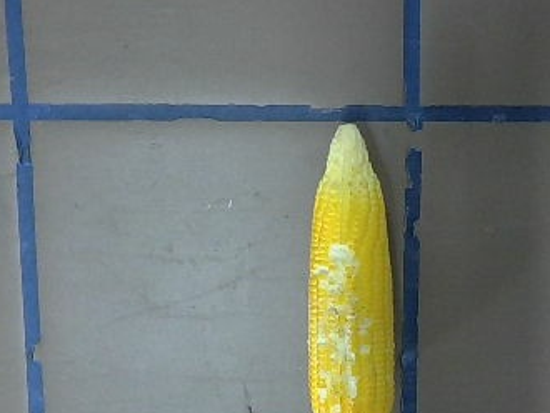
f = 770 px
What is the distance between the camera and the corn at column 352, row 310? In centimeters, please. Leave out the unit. 44.6
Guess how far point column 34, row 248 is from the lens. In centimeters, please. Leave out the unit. 49.9
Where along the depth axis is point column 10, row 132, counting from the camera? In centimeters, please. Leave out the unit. 48.7
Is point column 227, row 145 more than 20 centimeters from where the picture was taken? yes
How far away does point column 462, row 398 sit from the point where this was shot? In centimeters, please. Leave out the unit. 49.6
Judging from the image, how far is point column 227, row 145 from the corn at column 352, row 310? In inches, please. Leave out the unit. 5.0
